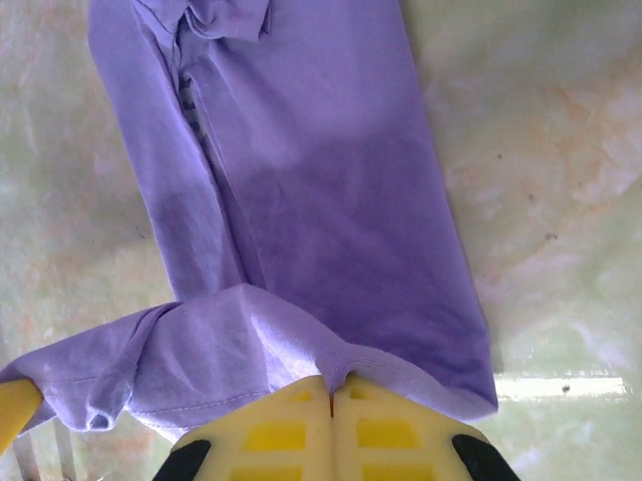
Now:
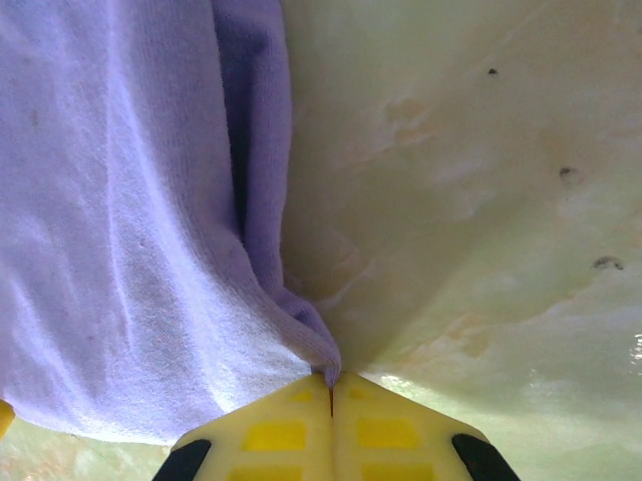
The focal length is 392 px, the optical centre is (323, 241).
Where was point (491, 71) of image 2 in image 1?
[498, 155]
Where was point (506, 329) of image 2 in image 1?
[510, 270]
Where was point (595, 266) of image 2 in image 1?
[547, 237]
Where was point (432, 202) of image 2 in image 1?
[474, 211]
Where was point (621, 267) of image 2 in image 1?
[558, 237]
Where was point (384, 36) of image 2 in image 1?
[452, 139]
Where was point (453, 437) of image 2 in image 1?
on the gripper
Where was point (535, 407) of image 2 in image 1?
[526, 310]
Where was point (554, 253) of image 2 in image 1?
[529, 232]
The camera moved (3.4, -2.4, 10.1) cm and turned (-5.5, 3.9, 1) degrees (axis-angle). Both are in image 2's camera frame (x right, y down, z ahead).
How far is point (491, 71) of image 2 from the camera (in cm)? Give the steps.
Match in image 1: (498, 155)
Lens distortion: small
With the camera's turn undone = (498, 155) rotated by (5.5, -3.9, -1) degrees = (469, 115)
Shift in y = 115 - 71 = 44 px
Pixels from centre = 115 - 241 = -126 px
Depth = (focal length * move down - pixels from centre * move ahead) / shift = (392 * (-2.4) - (-126) * 10.1) / 44 = (-940.8 - (-1272.6)) / 44 = 331.8 / 44 = 7.5 cm
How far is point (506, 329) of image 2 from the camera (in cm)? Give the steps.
Match in image 1: (510, 270)
Lens distortion: small
With the camera's turn undone = (510, 270) rotated by (5.5, -3.9, -1) degrees = (478, 229)
Shift in y = 229 - 329 = -100 px
Pixels from centre = 229 - 241 = -12 px
Depth = (focal length * move down - pixels from centre * move ahead) / shift = (392 * (-2.4) - (-12) * 10.1) / (-100) = (-940.8 - (-121.2)) / (-100) = -819.6 / (-100) = 8.2 cm
